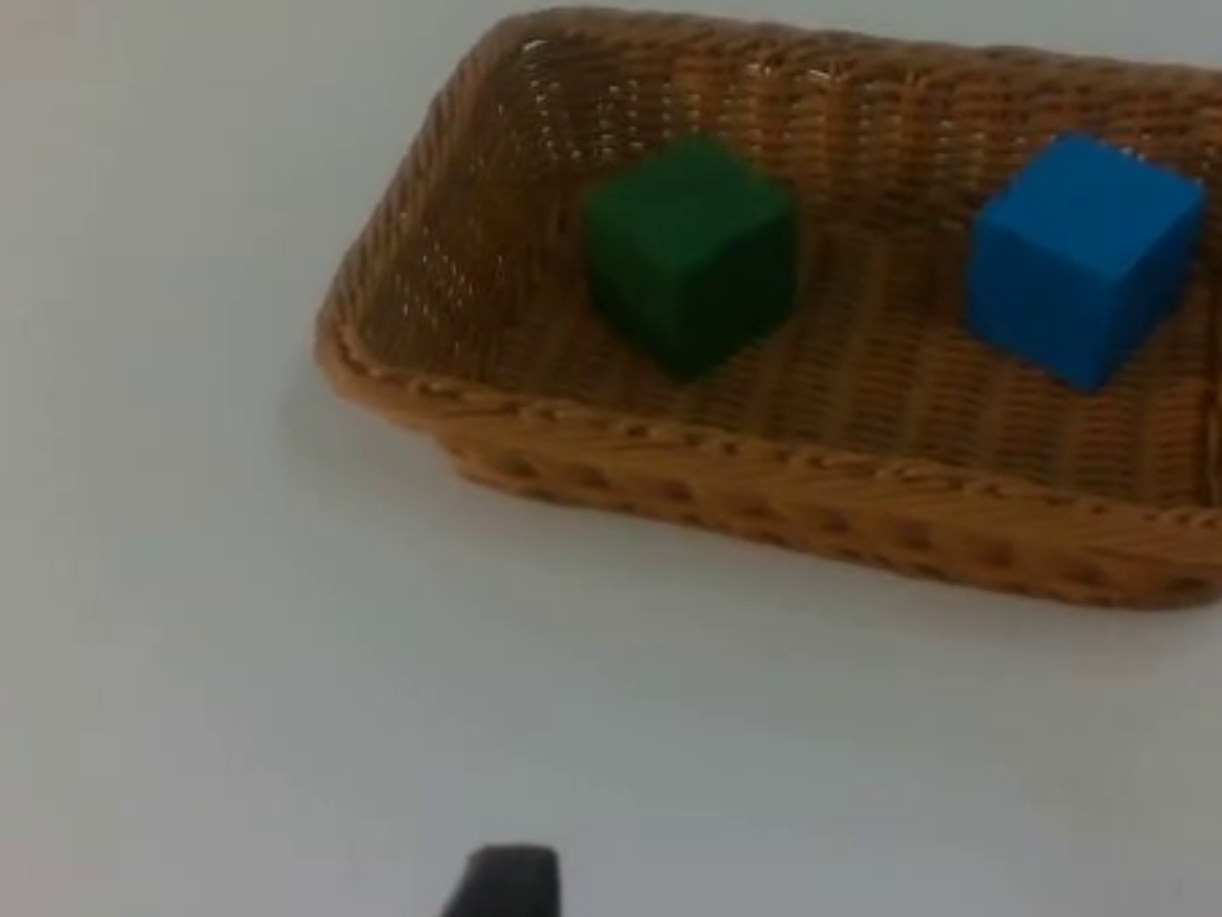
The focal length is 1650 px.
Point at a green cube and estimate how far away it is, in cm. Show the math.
Location: (691, 230)
Opposite edges: (597, 308), (790, 201)
Size in pixels = √((790 - 597)² + (308 - 201)²) = 221 px
True size ≈ 7.4 cm
Distance = focal length · true size / size in pixels = 1650 · 7.4 / 221 = 55.2 cm
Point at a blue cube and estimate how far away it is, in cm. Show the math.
Location: (1083, 249)
Opposite edges: (1033, 363), (1123, 152)
Size in pixels = √((1123 - 1033)² + (363 - 152)²) = 229 px
True size ≈ 6.9 cm
Distance = focal length · true size / size in pixels = 1650 · 6.9 / 229 = 49.7 cm
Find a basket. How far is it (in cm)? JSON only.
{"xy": [872, 432], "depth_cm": 51.5}
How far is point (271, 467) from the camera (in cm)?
53.2
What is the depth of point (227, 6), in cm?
70.2
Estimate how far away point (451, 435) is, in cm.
46.4
